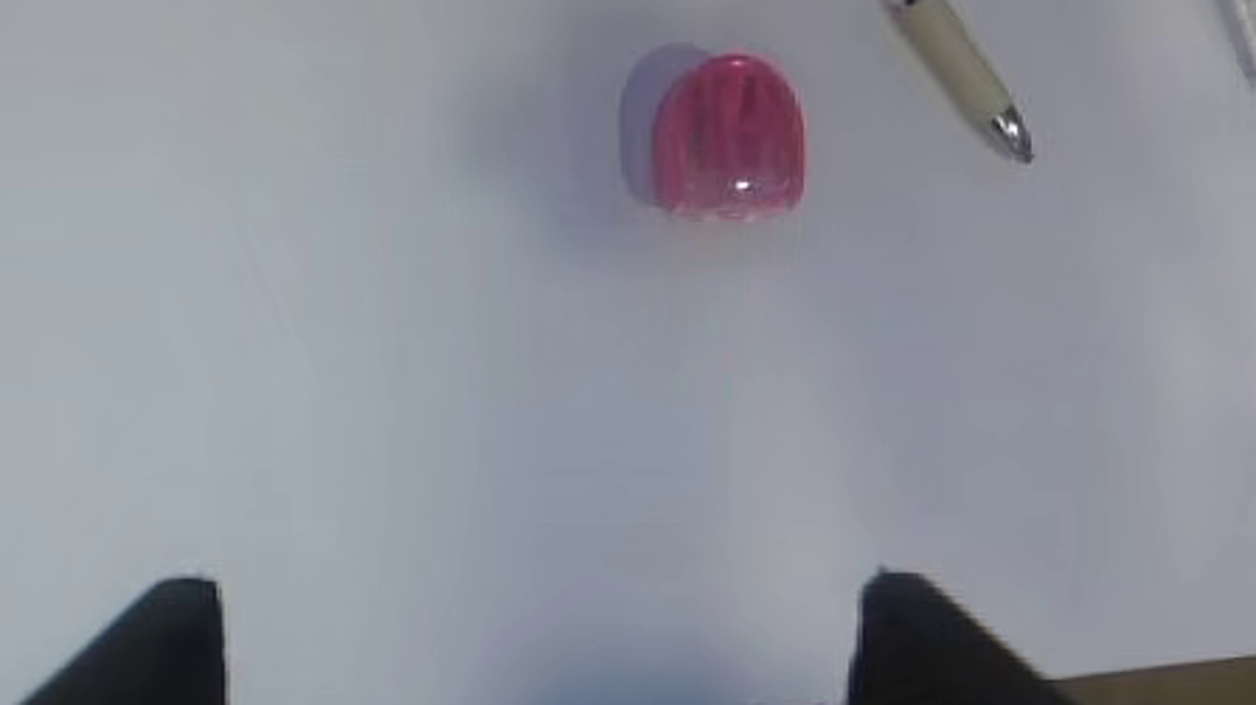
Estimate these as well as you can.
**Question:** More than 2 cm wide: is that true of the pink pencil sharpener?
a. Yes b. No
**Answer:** a. Yes

